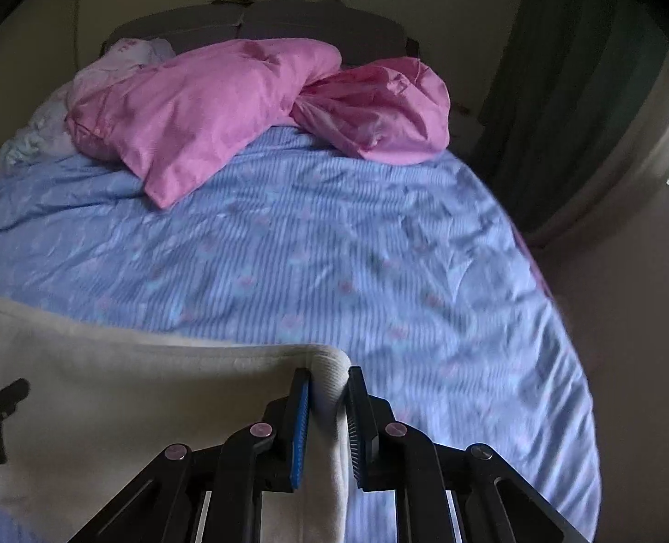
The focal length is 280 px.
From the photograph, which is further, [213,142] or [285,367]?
[213,142]

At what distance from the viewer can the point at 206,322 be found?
9.45 inches

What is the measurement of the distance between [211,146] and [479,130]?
174.9 centimetres

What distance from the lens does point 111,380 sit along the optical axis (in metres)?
0.126

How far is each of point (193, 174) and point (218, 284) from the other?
172 millimetres

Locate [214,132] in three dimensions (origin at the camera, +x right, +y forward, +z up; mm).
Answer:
(-162, 335, 196)

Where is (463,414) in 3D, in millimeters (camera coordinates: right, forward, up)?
(125, 227, -134)

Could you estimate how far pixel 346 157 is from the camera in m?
0.473

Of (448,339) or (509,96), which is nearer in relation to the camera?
(448,339)

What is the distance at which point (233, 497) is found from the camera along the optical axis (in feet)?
0.140

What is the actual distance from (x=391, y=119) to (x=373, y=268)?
28.2cm

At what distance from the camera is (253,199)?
13.91 inches

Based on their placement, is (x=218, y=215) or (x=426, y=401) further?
(x=218, y=215)

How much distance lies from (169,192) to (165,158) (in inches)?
2.11

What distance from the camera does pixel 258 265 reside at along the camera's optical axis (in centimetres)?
28.9

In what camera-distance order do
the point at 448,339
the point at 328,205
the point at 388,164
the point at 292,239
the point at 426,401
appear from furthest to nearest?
the point at 388,164, the point at 328,205, the point at 292,239, the point at 448,339, the point at 426,401

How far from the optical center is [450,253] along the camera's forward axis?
36.5 cm

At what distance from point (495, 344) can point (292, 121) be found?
19.45 inches

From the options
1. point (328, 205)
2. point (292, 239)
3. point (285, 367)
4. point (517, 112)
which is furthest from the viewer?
point (517, 112)

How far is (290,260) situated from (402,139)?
1.023ft

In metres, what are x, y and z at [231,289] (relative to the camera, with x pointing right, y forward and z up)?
(-0.101, 0.266, -0.017)

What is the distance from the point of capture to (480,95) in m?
1.499

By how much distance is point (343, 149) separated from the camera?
47.1 cm
